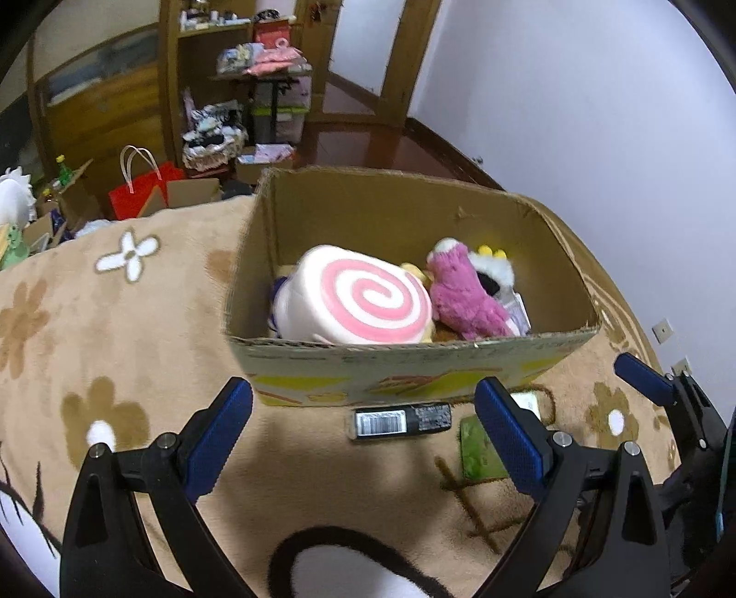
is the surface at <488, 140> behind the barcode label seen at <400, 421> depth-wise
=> Yes
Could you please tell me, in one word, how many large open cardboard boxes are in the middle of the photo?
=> One
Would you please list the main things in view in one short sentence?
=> There is a cardboard box holding soft toys, a black item with a barcode label, a green item, a flower-patterned blanket, a red bag, shelves and black gripper fingers with blue pads.
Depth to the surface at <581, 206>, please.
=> 36.6 inches
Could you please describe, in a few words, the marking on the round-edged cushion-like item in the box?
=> A pink and white spiral
